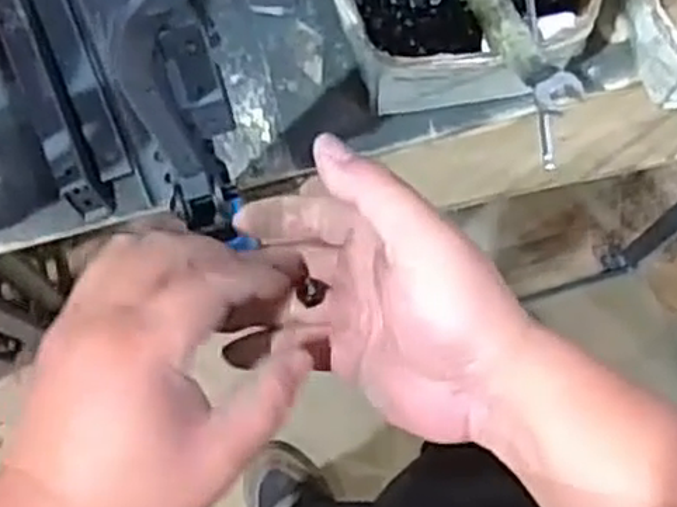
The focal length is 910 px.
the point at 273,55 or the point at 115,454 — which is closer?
the point at 115,454

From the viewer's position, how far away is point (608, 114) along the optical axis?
2.914 ft

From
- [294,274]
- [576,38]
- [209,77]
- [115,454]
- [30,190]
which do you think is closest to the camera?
[115,454]

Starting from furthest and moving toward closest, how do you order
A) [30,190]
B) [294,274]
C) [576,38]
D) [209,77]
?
1. [30,190]
2. [576,38]
3. [294,274]
4. [209,77]

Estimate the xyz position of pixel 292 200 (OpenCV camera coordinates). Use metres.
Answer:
(-0.022, -0.026, 0.449)

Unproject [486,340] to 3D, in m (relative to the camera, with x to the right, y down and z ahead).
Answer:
(0.060, 0.035, 0.363)

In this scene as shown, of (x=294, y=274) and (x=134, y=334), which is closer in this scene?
(x=134, y=334)

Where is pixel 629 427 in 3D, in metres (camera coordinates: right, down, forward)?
(0.113, 0.067, 0.342)

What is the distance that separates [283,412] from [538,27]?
0.280 metres

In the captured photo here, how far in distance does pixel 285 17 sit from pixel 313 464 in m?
0.812

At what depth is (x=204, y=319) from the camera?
1.242 feet

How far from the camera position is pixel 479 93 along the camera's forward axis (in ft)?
1.893

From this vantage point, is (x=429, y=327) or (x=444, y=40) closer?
(x=429, y=327)

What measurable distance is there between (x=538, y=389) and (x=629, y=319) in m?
0.982

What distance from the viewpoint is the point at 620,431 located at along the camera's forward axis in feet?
1.127

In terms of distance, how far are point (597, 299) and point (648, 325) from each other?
9.1 cm

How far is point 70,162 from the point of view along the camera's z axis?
1.881 ft

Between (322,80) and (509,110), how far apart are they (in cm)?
12.4

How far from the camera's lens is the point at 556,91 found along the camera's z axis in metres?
0.485

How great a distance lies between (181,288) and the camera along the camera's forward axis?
0.380 meters

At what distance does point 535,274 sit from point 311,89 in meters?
0.810

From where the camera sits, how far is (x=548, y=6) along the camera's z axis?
0.551m

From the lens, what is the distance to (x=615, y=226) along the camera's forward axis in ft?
4.430
